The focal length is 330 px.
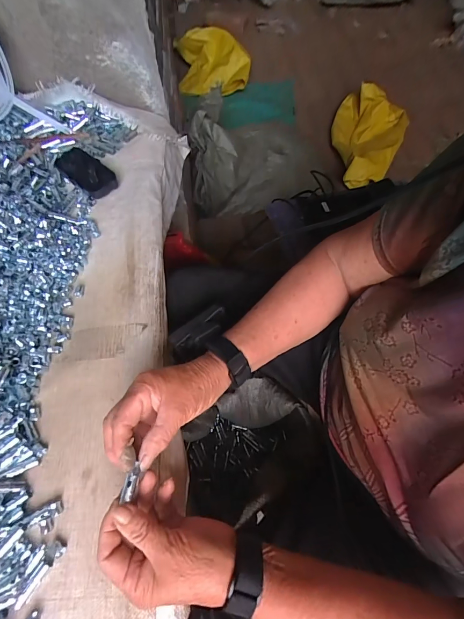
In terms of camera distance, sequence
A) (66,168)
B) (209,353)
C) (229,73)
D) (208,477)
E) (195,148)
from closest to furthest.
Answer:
(209,353)
(66,168)
(208,477)
(195,148)
(229,73)

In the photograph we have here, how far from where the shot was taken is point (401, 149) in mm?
1375

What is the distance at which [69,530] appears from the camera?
336 mm

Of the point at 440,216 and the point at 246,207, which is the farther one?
the point at 246,207

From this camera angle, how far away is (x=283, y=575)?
274 mm

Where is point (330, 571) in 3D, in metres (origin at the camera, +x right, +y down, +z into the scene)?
(0.086, 0.228, 0.288)

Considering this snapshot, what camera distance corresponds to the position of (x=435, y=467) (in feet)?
0.887

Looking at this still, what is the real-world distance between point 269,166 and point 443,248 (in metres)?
1.082

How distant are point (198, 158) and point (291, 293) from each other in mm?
914

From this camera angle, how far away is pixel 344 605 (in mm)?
262

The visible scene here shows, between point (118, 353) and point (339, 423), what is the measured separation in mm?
283

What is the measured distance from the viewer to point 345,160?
142.1cm

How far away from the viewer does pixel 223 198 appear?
3.918 feet

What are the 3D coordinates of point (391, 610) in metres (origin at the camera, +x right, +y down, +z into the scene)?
(0.128, 0.242, 0.266)

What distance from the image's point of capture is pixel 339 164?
1365 millimetres

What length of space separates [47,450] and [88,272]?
23.2 cm

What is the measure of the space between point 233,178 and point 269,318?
94.6cm

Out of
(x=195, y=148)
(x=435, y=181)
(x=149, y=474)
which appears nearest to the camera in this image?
(x=435, y=181)

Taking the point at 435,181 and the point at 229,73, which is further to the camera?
the point at 229,73

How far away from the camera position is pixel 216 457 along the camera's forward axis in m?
0.674

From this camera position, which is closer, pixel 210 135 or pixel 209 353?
pixel 209 353

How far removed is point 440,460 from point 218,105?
1255 millimetres

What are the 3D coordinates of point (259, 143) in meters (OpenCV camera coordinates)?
(0.106, -0.651, 1.292)
